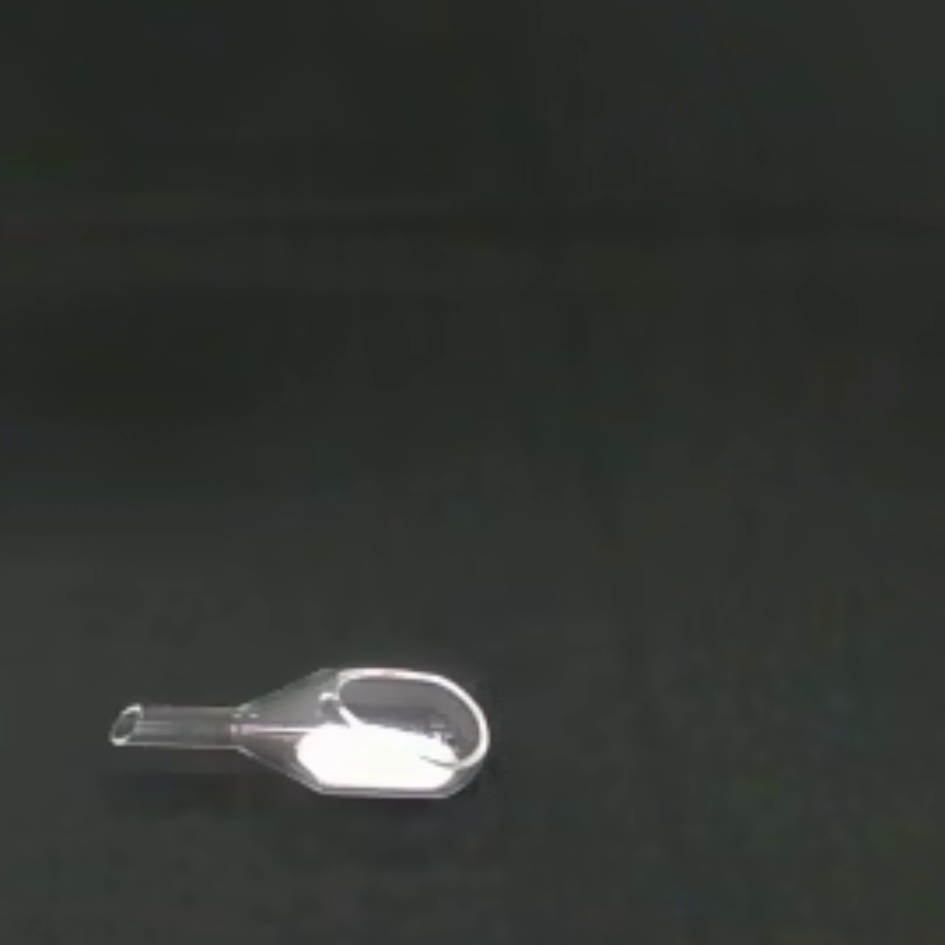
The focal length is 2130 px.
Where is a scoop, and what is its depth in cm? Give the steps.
Pixel: (341, 736)
Opposite edges: (121, 715), (488, 741)
Size in pixels = sqrt((488 - 121)**2 + (741 - 715)**2) = 368 px
Actual size ~ 10.5 cm
Depth = focal length * actual size / size in pixels = 2130 * 10.5 / 368 = 60.8 cm
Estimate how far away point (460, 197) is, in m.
0.82
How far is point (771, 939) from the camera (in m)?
0.57
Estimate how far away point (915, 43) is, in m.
0.91
